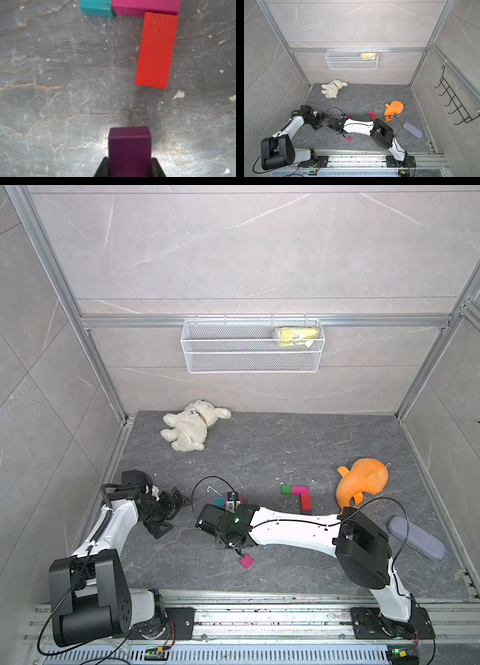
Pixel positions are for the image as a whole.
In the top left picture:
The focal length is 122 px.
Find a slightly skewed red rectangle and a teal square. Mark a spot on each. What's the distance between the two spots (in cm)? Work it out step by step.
Slightly skewed red rectangle: at (155, 50), depth ≈ 10.9 cm
Teal square: at (96, 1), depth ≈ 11.1 cm
Gap across the image ≈ 6.8 cm
Depth gap = 11.1 − 10.9 = 0.2 cm
Distance = √(gap across the image² + depth gap²) = √(6.8² + 0.2²) = 6.8 cm
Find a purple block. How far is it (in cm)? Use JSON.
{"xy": [130, 150], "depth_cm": 7.8}
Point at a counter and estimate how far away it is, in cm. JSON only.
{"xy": [20, 116], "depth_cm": 14.3}
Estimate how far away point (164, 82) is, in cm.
11.0
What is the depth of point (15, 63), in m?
0.138
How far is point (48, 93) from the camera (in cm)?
13.8
